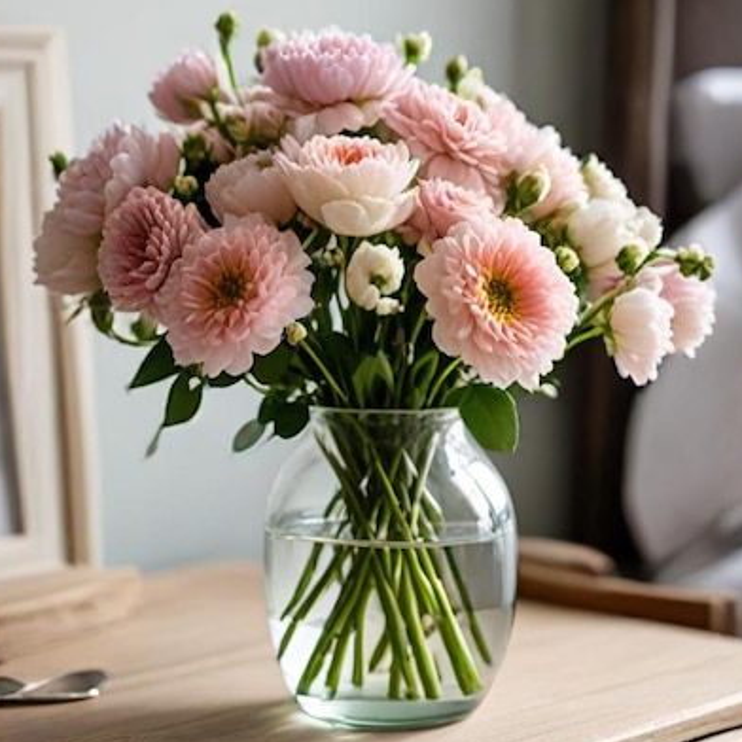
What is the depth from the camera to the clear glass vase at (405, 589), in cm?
120.2
